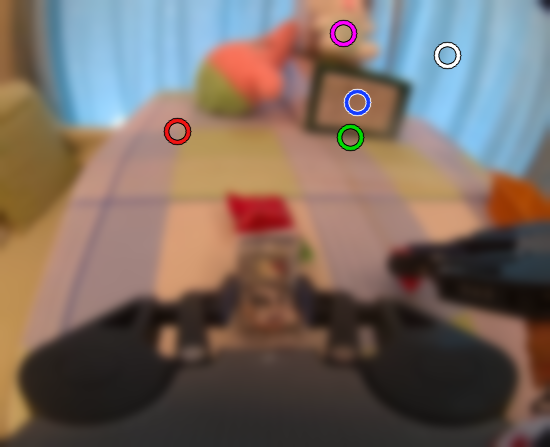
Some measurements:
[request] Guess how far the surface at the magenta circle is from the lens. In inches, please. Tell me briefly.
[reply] That's 13 inches.
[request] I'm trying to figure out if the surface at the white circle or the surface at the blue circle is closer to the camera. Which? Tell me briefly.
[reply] Closer: the surface at the blue circle
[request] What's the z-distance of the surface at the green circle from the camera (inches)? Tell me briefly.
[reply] That's 17 inches.
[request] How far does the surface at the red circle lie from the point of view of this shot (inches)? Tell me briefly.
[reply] It's about 15 inches away.
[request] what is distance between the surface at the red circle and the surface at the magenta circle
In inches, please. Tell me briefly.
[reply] 13 inches or so.
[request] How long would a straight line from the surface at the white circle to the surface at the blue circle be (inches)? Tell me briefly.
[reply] Just about 20 inches.
